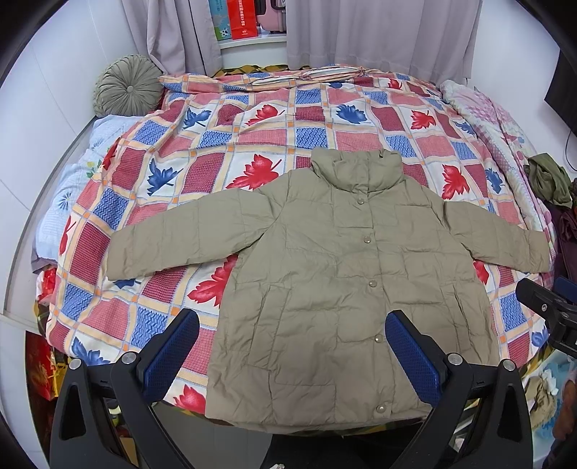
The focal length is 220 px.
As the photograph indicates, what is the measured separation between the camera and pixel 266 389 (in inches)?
11.86

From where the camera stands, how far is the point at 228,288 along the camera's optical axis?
0.404 meters

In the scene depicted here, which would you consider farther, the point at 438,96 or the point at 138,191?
the point at 438,96

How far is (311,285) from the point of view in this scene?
38.8 cm

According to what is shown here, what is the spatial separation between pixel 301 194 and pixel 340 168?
115mm

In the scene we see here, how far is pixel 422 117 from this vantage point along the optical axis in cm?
63.1

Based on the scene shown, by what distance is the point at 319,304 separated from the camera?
1.213ft

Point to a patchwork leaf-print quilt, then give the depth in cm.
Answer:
[252, 137], 60.3 cm

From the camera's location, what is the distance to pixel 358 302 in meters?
0.364

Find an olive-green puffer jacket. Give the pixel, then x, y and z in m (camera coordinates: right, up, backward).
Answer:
(338,274), at (0.089, -0.051, -0.404)

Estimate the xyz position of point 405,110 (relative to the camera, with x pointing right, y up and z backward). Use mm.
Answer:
(445, 528, -659)

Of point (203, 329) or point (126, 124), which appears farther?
point (126, 124)

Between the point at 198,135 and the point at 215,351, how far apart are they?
62.9 centimetres

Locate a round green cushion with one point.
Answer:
[126, 82]

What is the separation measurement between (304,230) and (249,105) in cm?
54.5

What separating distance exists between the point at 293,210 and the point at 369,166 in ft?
0.734

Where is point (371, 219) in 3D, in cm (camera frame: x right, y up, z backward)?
(18.0, 6.1, -47.0)

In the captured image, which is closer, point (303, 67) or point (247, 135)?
point (247, 135)

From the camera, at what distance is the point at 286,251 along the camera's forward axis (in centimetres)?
42.9

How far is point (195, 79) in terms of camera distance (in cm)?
67.1
